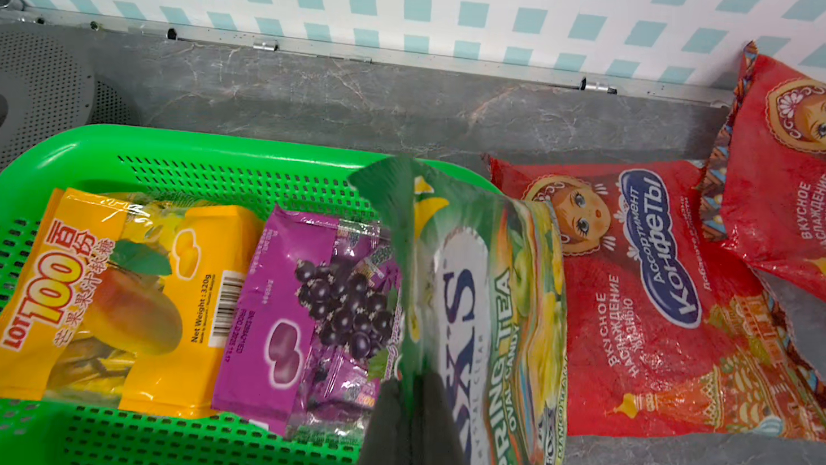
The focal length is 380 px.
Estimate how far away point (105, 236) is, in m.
0.28
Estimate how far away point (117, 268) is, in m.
0.28
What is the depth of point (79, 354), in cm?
25.2
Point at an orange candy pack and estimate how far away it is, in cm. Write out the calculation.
Location: (114, 324)
Edges: (16, 289), (232, 314)
Size in the image = √((232 - 16)² + (314 - 289)²) = 217 px
Actual size ≈ 14.8 cm
Distance = focal length × actual size / size in the image = 380 × 14.8 / 217 = 25.9 cm
